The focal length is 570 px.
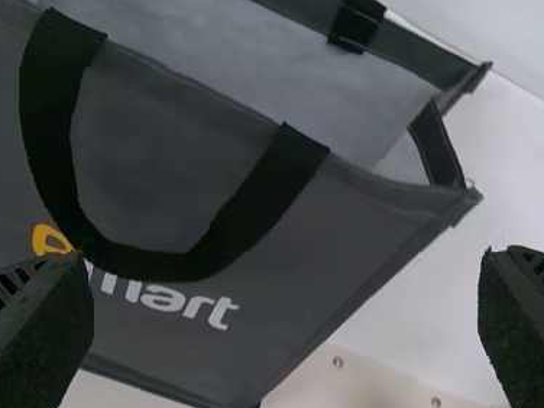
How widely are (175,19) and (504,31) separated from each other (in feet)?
1.02

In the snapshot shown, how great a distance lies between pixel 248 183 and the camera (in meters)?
0.27

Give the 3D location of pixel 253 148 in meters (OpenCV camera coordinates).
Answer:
(-0.008, -0.027, 0.282)

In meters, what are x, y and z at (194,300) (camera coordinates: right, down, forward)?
(-0.055, 0.069, 0.411)

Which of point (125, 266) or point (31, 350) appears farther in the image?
point (125, 266)

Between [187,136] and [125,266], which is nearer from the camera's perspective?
[187,136]

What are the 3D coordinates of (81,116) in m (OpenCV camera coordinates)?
(-0.094, -0.043, 0.294)

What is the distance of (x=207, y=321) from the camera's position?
435 mm

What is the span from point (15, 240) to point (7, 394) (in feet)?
1.16

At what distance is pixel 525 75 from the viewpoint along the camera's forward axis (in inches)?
21.41

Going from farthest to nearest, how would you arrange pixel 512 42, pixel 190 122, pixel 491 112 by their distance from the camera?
pixel 512 42 > pixel 491 112 > pixel 190 122

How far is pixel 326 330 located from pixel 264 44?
0.689ft

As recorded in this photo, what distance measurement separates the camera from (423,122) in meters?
0.33

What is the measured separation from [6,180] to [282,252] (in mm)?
175

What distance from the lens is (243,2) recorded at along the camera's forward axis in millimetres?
373

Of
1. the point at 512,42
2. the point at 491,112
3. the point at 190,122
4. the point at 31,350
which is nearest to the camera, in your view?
the point at 31,350

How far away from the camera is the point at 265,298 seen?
1.301 ft

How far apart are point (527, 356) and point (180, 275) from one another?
26.8cm

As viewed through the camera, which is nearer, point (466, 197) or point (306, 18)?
point (466, 197)

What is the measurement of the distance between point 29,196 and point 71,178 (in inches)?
2.53

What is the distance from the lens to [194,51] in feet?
1.34

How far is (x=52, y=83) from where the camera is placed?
10.71 inches

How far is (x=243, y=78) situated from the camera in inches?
16.57
